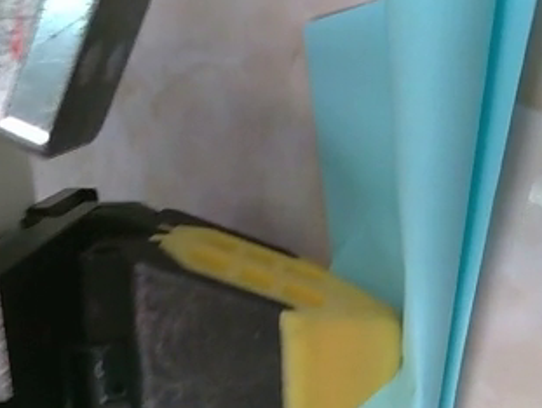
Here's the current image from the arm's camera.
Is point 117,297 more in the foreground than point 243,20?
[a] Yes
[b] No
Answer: a
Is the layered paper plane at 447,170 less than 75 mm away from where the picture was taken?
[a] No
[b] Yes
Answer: a
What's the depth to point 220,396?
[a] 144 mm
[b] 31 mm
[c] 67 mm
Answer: a
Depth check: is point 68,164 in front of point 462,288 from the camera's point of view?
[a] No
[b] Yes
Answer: a
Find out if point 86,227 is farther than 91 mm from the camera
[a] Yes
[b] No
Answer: a
